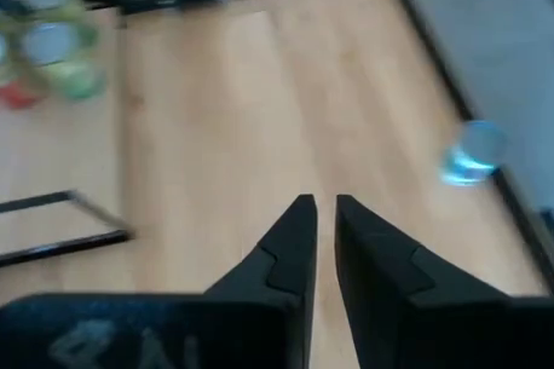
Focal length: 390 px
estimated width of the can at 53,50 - 68 millimeters
